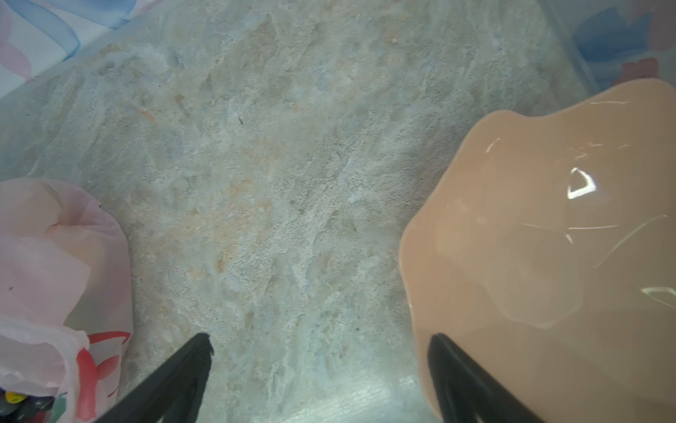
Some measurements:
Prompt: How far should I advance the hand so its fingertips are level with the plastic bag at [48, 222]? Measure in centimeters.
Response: 13.1 cm

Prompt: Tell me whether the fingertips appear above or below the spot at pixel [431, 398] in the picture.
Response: above

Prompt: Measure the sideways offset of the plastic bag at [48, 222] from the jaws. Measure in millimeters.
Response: left 246 mm

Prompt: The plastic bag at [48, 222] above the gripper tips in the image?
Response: yes

